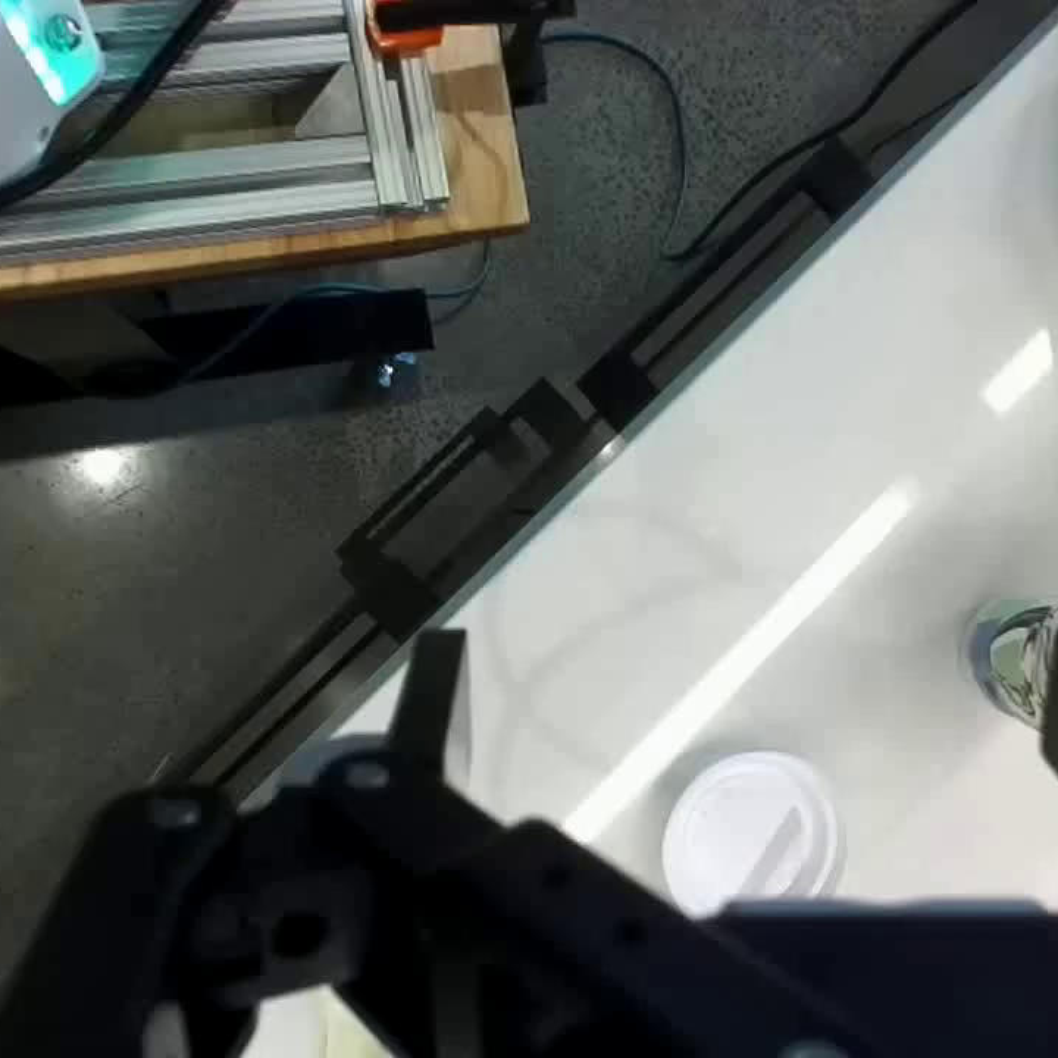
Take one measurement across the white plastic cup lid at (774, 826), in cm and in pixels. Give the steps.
Actual span ≈ 8.8 cm
Opposite edges: (663, 844), (837, 816)
Apparent span = √((837 - 663)² + (844 - 816)²) = 176 px
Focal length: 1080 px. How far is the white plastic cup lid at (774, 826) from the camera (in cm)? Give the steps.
Distance = focal length · actual span / apparent span = 1080 · 8.8 / 176 = 54.0 cm
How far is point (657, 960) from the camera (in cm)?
8.3
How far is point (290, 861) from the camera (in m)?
0.112
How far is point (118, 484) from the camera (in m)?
1.269
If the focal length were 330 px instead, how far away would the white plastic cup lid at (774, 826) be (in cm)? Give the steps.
Distance = focal length · actual span / apparent span = 330 · 8.8 / 176 = 16.5 cm
